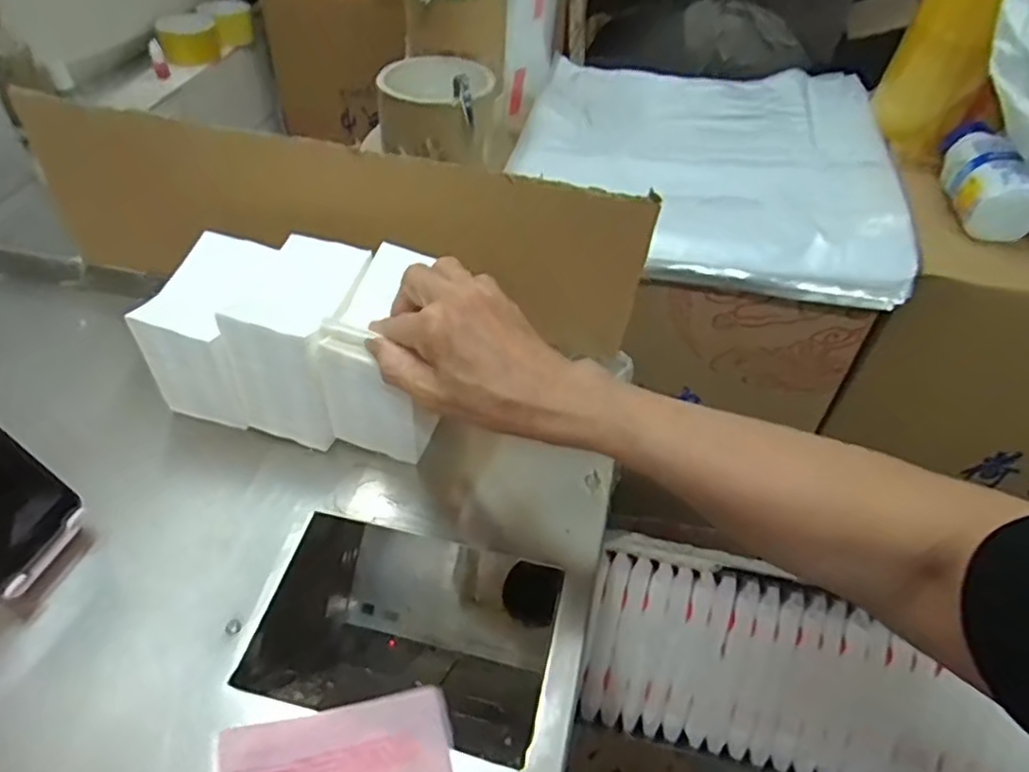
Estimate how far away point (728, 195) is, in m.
0.622
